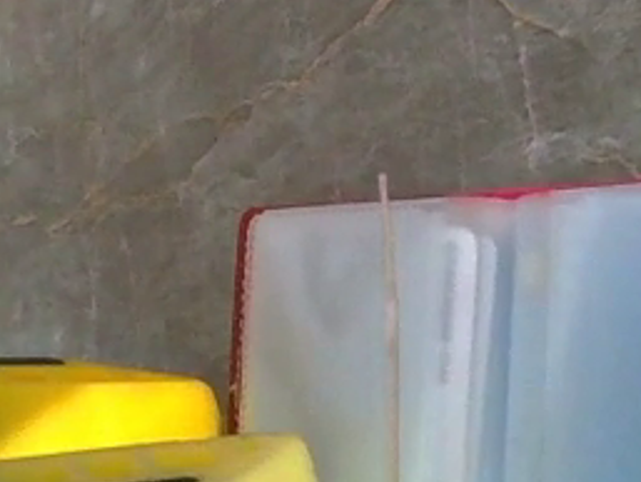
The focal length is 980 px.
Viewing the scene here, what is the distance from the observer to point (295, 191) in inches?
8.69

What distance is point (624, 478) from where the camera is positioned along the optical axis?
14.2 centimetres

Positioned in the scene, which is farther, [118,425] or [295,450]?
[118,425]

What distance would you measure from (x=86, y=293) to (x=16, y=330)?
0.140ft

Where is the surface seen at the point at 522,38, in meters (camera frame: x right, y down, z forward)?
(0.037, -0.037, 0.179)

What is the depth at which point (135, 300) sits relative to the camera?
0.866ft

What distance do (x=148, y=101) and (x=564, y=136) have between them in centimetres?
13.4

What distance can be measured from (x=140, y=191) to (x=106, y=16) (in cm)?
5.7

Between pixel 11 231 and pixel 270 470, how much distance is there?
18.7 centimetres

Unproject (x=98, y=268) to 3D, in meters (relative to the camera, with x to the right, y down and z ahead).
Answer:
(-0.062, 0.008, 0.280)

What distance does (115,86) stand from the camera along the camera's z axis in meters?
0.28

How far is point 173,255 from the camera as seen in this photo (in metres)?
0.25

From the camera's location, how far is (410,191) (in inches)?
7.67

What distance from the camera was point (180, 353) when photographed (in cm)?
24.6

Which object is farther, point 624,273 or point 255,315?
point 255,315

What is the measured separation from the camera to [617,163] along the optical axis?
0.16m
